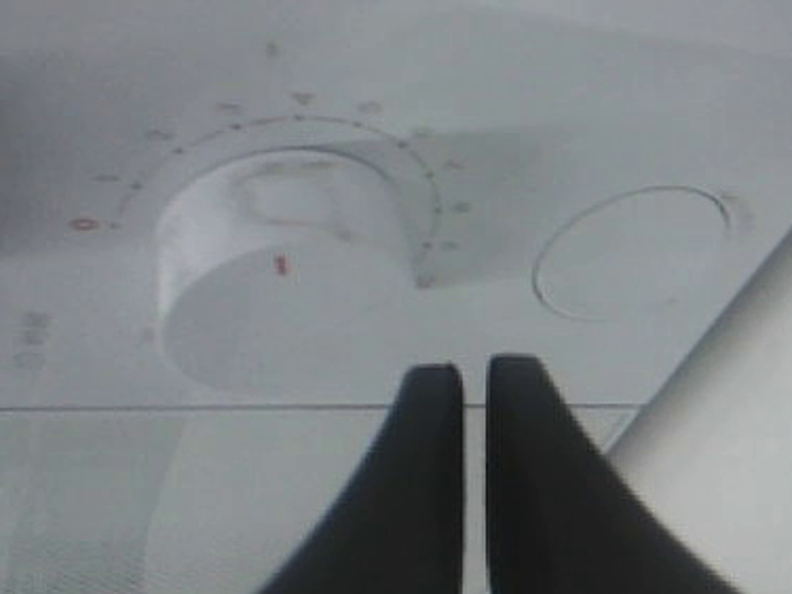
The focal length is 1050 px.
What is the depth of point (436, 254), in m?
0.173
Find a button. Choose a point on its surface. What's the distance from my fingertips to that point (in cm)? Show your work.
Where the fingertips would meet: at (454, 436), depth ≈ 12.0 cm
Button: at (632, 252), depth ≈ 18.5 cm
Forward = object depth − fingertip depth = 18.5 − 12.0 = 6.5 cm
Right of the fingertips ≈ 3.1 cm
Down from the fingertips ≈ -1.5 cm
Straight-line distance = √(forward² + right² + down²) = √(6.5² + 3.1² + (-1.5)²) = 7.4 cm
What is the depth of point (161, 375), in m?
0.179
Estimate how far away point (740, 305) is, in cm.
22.8
